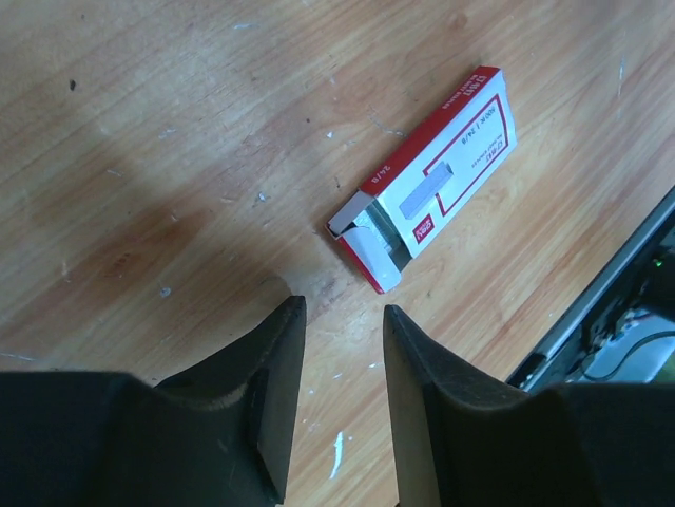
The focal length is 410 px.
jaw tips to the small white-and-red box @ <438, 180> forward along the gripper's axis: 1.5 inches
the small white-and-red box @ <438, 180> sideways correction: right: 1.4 inches
